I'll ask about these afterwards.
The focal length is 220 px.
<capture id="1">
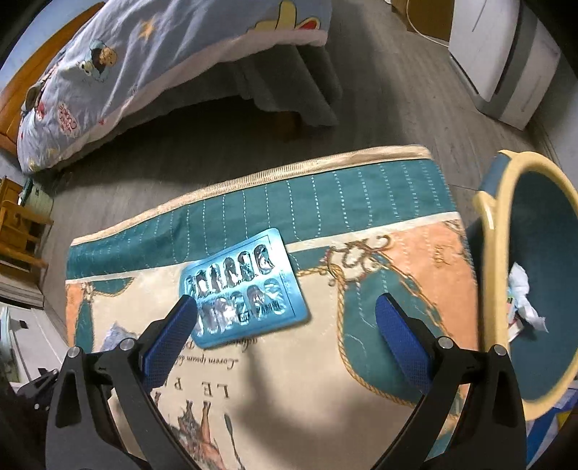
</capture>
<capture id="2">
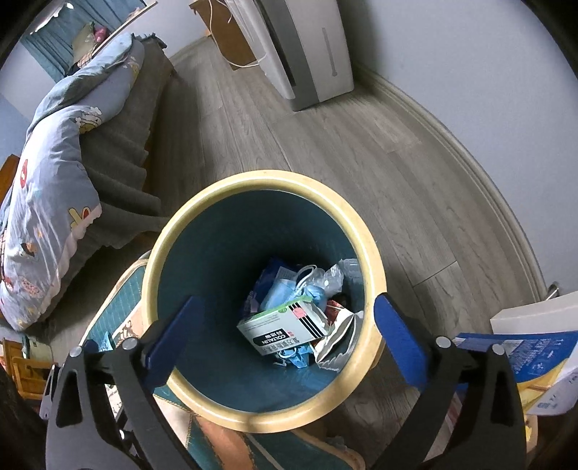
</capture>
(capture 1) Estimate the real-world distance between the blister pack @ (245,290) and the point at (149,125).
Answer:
Roughly 0.855 m
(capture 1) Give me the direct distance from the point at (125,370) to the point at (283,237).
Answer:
Roughly 0.132 m
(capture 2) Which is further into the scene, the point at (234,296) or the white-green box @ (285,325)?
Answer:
The point at (234,296)
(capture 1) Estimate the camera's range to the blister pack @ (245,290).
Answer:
Roughly 0.149 m
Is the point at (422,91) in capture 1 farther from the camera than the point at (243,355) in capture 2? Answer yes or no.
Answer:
Yes
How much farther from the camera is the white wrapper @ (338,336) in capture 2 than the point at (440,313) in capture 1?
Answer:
0.171 m
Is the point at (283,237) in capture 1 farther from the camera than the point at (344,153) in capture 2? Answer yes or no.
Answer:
No
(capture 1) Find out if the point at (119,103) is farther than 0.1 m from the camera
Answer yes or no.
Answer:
Yes
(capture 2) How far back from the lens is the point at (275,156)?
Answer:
Roughly 0.589 m
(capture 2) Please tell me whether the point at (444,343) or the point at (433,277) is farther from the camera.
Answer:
The point at (433,277)
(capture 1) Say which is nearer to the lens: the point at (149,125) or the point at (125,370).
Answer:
The point at (125,370)
